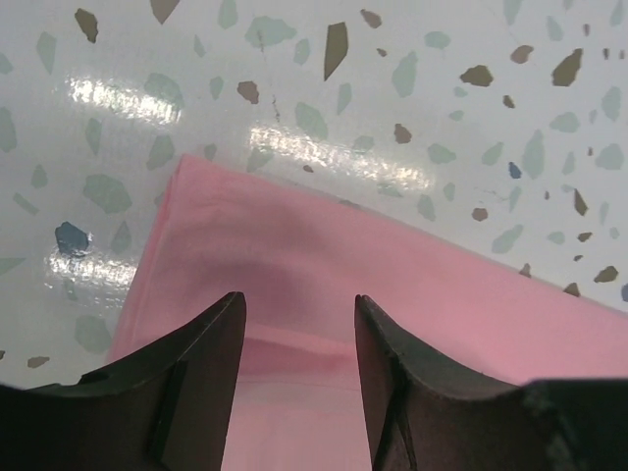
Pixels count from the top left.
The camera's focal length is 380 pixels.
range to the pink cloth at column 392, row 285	8.2 inches.
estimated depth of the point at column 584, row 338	9.8 inches.
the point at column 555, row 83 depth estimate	8.3 inches.
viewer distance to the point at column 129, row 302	6.9 inches.
